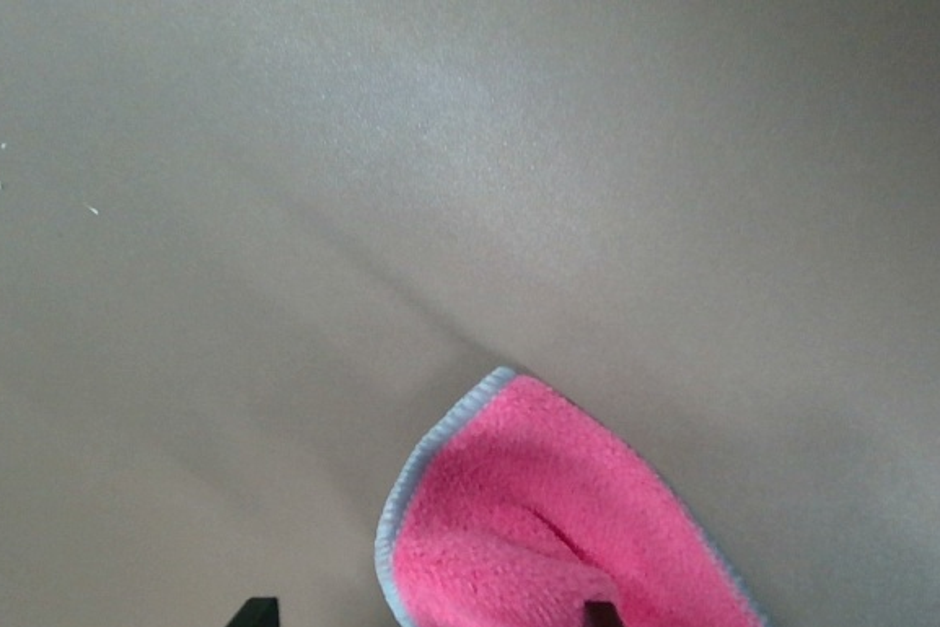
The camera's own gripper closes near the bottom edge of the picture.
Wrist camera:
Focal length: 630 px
Tell me whether the towel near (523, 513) sits left of the fingers. Reply YES or NO.
=> NO.
Give the along-axis distance from the fingertip plane to the towel. [mm] Digits only.
=> 21
Gripper vs the towel in the camera picture: move up or move down to point straight at it?
=> up
